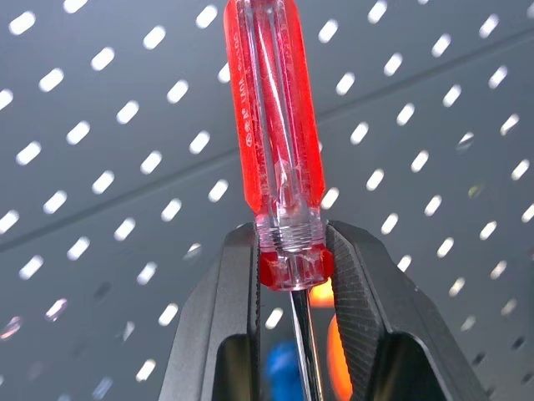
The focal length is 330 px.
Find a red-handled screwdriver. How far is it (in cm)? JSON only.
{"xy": [271, 117], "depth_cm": 9.4}
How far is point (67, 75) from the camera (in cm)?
14.5
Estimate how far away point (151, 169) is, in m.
0.154
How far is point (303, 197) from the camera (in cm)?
9.4
